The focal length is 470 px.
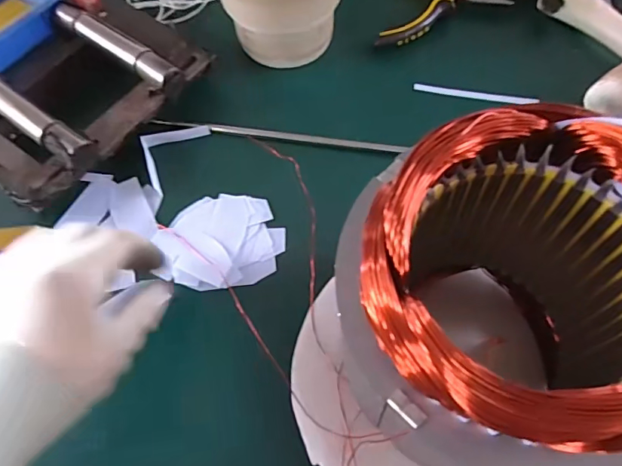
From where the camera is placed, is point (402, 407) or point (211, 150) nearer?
point (402, 407)

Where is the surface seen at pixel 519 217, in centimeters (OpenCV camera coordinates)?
(11.0, -0.8, 24.5)

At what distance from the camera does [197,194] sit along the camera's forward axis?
39.3cm

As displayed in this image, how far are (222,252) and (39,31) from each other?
0.881 feet

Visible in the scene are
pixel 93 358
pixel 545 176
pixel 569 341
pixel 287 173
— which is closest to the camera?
pixel 545 176

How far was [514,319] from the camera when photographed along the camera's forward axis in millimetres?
316

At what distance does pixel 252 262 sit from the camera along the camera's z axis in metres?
0.359

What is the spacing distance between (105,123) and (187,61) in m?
0.088

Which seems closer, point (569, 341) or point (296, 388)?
point (569, 341)

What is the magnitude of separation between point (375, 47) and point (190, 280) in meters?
0.279

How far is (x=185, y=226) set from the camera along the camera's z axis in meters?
0.378

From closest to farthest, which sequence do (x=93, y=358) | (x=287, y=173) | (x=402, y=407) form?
(x=402, y=407) → (x=93, y=358) → (x=287, y=173)

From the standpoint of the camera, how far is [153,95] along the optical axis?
39.9cm

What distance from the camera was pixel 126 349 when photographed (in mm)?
263

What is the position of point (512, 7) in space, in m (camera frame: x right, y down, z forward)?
(0.201, -0.223, 0.477)

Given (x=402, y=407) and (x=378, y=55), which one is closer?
(x=402, y=407)

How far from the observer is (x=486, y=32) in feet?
1.531

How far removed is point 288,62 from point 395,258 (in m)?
0.333

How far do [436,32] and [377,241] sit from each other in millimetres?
362

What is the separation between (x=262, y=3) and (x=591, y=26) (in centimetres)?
30.4

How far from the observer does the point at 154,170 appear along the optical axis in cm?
40.4

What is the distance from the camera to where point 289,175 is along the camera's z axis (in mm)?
389

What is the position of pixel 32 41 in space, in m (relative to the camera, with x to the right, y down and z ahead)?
(-0.245, -0.167, 0.431)
